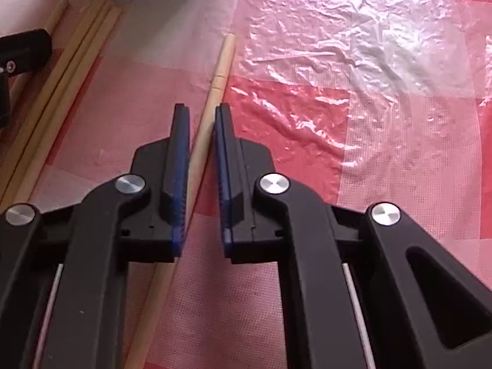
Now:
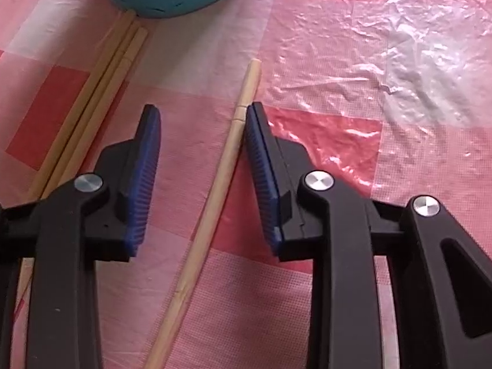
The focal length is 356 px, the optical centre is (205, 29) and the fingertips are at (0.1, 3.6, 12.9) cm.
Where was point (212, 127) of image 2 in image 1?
[189, 97]
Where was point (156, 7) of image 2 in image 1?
out of view
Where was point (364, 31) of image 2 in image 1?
[329, 12]
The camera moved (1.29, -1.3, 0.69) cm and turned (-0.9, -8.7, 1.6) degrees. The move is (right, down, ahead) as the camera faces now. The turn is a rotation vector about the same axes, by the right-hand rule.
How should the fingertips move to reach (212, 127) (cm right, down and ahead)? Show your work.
In image 1: (189, 97)
Lens distortion: small
Corrected for the turn = (189, 97) rotated by (0.9, 8.7, -1.6) degrees = (245, 91)
Disparity in y = 91 - 127 = -36 px
Pixels from centre = 91 - 29 = 62 px
Depth = (focal length × move down - pixels from centre × move ahead) / disparity = (356 × (-1.3) - 62 × 0.69) / (-36) = (-462.8 - 42.78) / (-36) = -505.58 / (-36) = 14.0 cm
Right of the camera = (x - centre x) × depth / focal length = (212 - 205) × 14.0 / 356 = 0.3 cm
Down from the camera = (y - centre y) × depth / focal length = (127 - 29) × 14.0 / 356 = 3.9 cm
Offset = (right, down, depth) - fingertips = (0.3, 3.9, 14.0) - (0.1, 3.6, 12.9) = (0.2, 0.3, 1.1) cm
Between the fingers? maybe
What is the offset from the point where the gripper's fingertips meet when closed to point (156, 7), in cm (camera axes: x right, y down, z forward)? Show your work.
In image 1: out of view, so can't triangulate
Depth ≈ 17.7 cm
Right of the camera = (x - centre x) × depth / focal length = (156 - 205) × 17.7 / 356 = -2.4 cm
Down from the camera = (y - centre y) × depth / focal length = (7 - 29) × 17.7 / 356 = -1.1 cm
Offset = (right, down, depth) - fingertips = (-2.4, -1.1, 17.7) - (0.1, 3.6, 12.9) = (-2.5, -4.7, 4.8) cm
Between the fingers? no
